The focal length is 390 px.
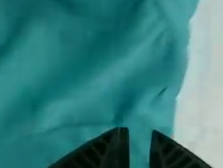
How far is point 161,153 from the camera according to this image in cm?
11.9

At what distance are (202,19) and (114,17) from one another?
4.4cm

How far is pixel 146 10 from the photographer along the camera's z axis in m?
0.185

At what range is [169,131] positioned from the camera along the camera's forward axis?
207mm

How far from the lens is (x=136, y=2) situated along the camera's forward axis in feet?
0.608

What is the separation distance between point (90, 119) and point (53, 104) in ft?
0.067

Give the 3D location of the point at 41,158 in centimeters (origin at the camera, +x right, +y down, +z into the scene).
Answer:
(-3.7, 4.0, 21.4)

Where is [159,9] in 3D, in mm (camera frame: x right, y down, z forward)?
(23, -35, 185)

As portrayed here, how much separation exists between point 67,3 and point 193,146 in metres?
0.101

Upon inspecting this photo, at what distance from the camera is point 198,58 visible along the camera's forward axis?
0.644ft

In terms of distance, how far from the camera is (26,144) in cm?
21.4

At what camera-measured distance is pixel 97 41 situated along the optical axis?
193 millimetres

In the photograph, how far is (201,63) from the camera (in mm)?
197

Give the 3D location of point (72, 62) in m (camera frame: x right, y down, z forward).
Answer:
(-0.019, -0.011, 0.197)

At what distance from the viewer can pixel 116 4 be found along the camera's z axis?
188mm

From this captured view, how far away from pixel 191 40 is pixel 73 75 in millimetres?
62
